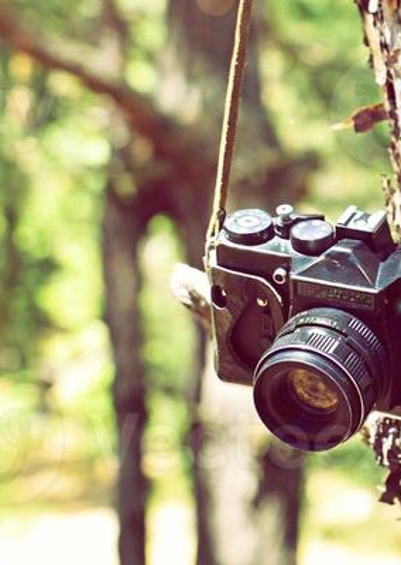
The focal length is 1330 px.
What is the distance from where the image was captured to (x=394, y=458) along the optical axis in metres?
1.43

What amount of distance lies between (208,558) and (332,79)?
8.89ft

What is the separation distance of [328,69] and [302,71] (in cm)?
20

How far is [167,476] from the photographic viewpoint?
11949 millimetres

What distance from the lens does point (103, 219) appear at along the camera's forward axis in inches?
214

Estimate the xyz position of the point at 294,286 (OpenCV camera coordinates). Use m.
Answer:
(0.09, 0.00, 1.34)

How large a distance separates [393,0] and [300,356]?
0.36 m

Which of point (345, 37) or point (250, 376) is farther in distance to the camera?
point (345, 37)

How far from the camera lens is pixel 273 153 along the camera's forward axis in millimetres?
4912

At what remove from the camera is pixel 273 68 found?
7598mm

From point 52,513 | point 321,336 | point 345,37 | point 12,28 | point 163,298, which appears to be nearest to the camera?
point 321,336

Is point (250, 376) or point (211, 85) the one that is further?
point (211, 85)

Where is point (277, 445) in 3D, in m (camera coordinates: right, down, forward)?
(0.28, 0.59, 4.91)

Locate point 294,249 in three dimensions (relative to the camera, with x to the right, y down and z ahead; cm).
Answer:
(9, -3, 135)

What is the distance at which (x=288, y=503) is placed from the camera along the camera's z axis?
16.9ft

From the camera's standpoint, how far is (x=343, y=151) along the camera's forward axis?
6642mm

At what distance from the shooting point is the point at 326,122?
704 cm

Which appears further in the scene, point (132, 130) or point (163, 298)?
point (163, 298)

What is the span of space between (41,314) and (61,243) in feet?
3.43

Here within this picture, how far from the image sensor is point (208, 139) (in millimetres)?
5021

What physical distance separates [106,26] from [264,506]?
2635mm

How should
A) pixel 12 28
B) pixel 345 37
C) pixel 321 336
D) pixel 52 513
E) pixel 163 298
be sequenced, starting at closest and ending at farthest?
1. pixel 321 336
2. pixel 12 28
3. pixel 345 37
4. pixel 163 298
5. pixel 52 513

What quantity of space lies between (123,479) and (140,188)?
3.98 ft
